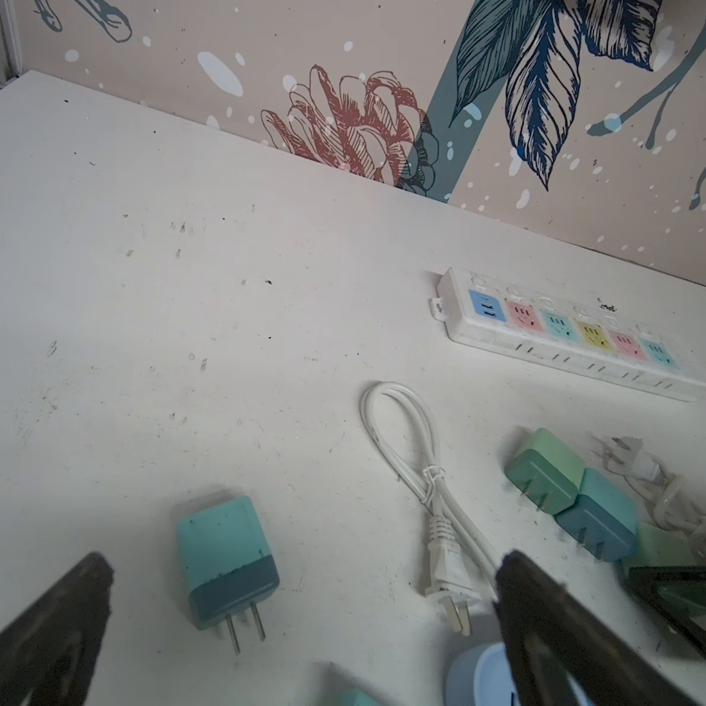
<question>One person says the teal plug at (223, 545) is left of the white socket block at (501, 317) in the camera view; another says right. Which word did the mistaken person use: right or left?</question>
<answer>Right.</answer>
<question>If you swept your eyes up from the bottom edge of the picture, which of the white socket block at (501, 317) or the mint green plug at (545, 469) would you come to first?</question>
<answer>The mint green plug.</answer>
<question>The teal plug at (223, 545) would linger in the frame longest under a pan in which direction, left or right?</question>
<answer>Left.</answer>
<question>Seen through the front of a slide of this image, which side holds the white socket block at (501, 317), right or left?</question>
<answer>Right.</answer>
